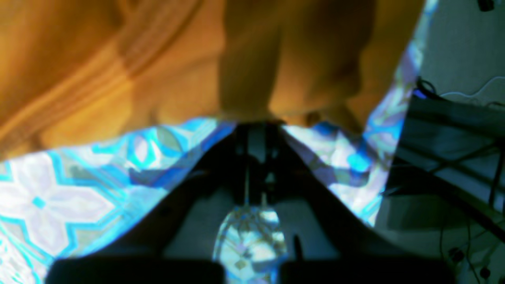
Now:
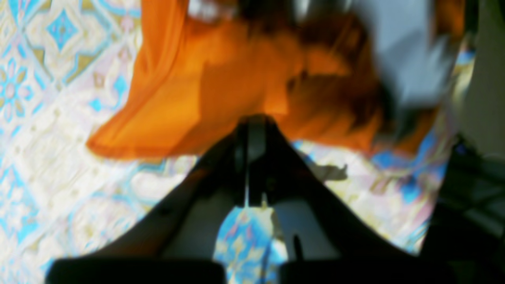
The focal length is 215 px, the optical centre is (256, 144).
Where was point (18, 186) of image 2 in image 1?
out of view
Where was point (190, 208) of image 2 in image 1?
on the gripper
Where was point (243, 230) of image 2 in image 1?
hidden
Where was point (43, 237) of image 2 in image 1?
out of view
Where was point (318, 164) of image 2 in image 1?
hidden
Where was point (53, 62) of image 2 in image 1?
out of view
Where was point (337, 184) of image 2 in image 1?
hidden
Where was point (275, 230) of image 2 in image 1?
hidden
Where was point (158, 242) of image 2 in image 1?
on the gripper
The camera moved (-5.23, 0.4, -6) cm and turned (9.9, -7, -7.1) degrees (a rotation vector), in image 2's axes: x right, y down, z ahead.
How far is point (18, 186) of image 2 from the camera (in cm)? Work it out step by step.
Same point in image 1: out of view, so can't triangulate
Depth ≈ 22.5 cm
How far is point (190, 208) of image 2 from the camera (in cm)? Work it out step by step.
Same point in image 1: it moves with the camera, so can't triangulate
Depth ≈ 6.4 cm
